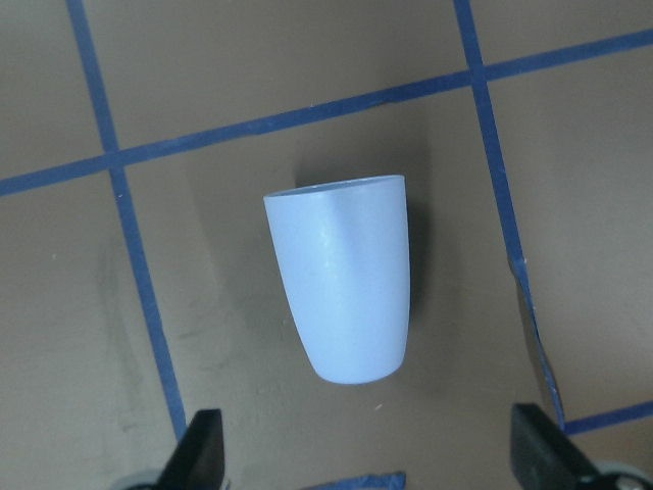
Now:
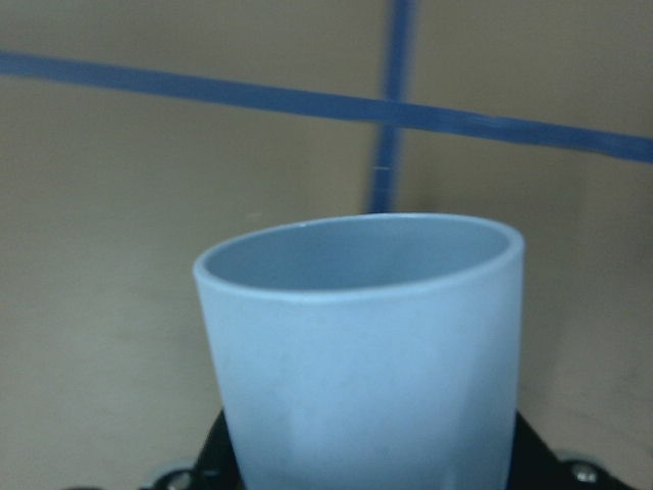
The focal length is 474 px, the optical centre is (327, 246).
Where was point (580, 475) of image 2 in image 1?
on the gripper
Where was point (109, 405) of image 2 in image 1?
[34, 402]
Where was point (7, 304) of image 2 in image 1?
out of view
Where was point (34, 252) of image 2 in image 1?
out of view
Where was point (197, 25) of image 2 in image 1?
out of view
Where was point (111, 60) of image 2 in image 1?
out of view
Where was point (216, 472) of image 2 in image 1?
on the gripper
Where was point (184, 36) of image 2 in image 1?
out of view
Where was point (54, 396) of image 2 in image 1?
out of view
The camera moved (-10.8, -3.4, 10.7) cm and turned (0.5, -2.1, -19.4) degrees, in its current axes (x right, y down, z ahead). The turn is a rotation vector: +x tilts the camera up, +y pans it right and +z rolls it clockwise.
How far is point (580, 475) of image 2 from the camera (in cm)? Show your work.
Match in image 1: it moves with the camera, so can't triangulate
Depth ≈ 10.3 cm
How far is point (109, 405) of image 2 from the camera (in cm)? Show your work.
Match in image 1: (34, 402)
Lens distortion: small
With the camera's turn undone = (34, 402) rotated by (-0.5, 2.1, 19.4) degrees = (22, 302)
Shift in y = 302 - 405 = -103 px
Pixels from centre = 302 - 246 = 56 px
Depth = (focal length · move down - pixels from centre · move ahead) / shift = (474 · (-3.4) - 56 · 10.7) / (-103) = (-1611.6 - 599.2) / (-103) = -2210.8 / (-103) = 21.5 cm
